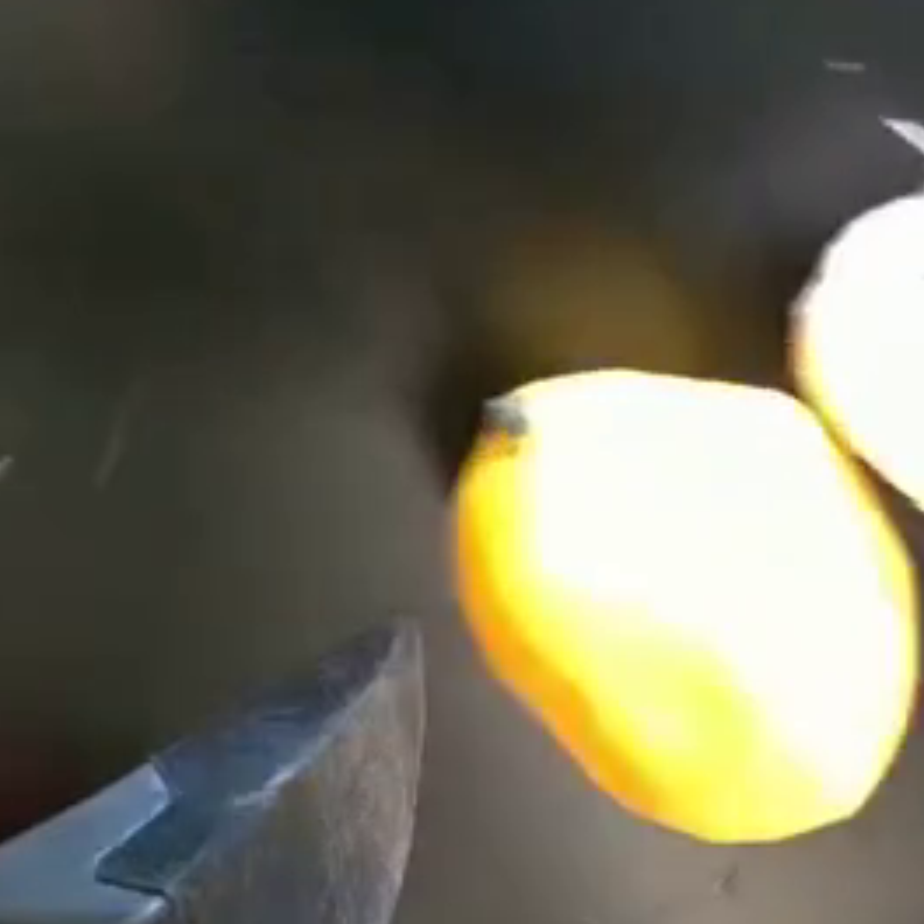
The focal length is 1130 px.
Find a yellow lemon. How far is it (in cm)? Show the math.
Location: (687, 586)
Edge pixels: (686, 379), (686, 831)
Span in the image = 831 - 379 = 452 px
Actual span ≈ 5.8 cm
Distance = focal length × actual span / span in the image = 1130 × 5.8 / 452 = 14.5 cm
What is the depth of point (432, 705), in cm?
17.5
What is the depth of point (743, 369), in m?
0.164
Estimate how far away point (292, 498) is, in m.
0.153
